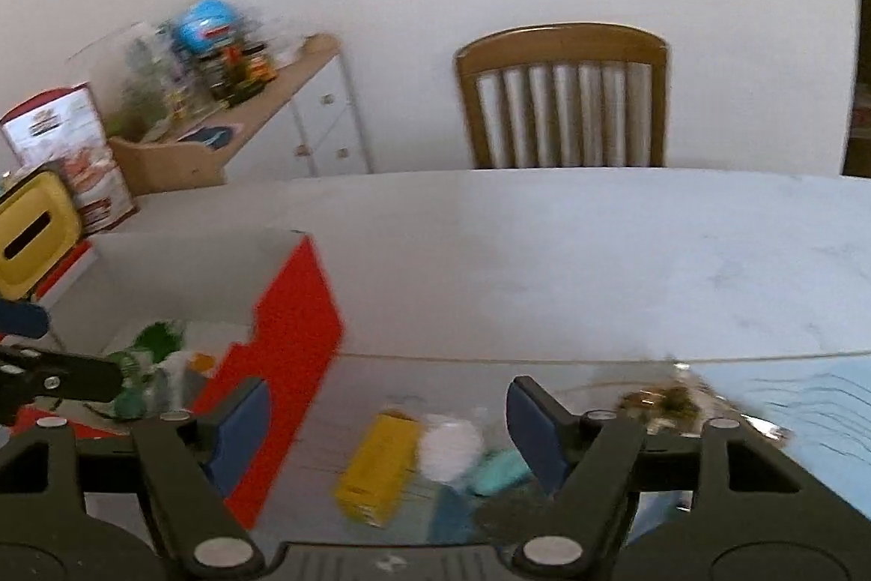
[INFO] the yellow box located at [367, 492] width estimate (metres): 0.036
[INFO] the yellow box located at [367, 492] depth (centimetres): 31.8
